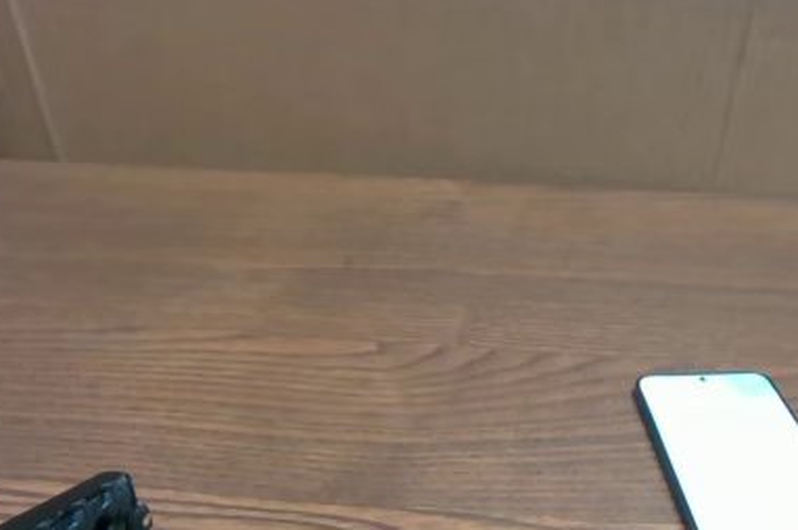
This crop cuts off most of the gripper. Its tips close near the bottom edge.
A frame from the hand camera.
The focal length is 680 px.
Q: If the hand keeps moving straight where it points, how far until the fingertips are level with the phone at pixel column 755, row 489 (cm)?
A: 15.9
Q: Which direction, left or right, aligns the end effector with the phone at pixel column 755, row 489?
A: right
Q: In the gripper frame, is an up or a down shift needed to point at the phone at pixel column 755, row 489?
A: down
